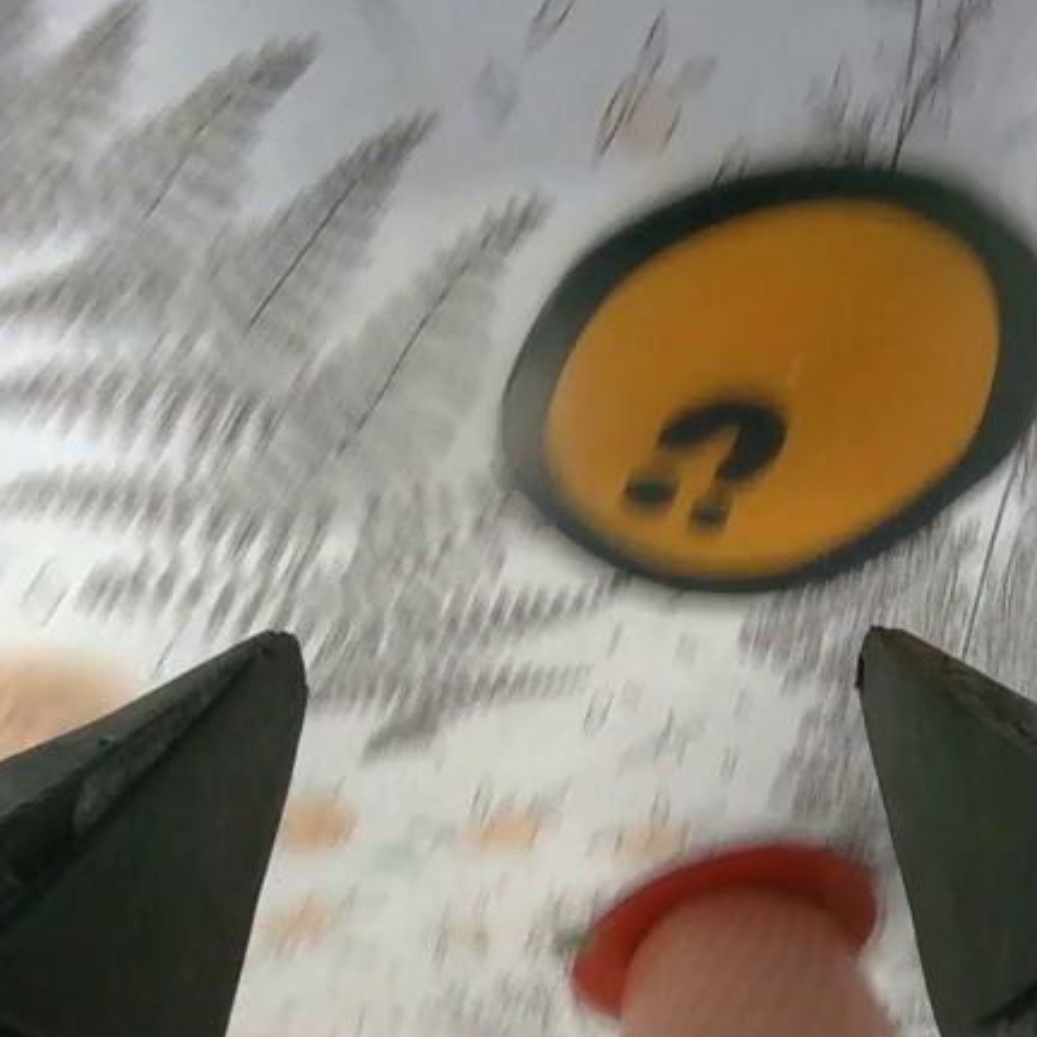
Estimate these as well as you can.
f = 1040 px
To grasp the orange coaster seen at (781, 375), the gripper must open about 3.4 in.
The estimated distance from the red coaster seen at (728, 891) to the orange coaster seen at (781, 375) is 5.7 in.
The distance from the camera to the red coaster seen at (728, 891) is 10.1 in.
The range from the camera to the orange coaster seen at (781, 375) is 6.7 in.
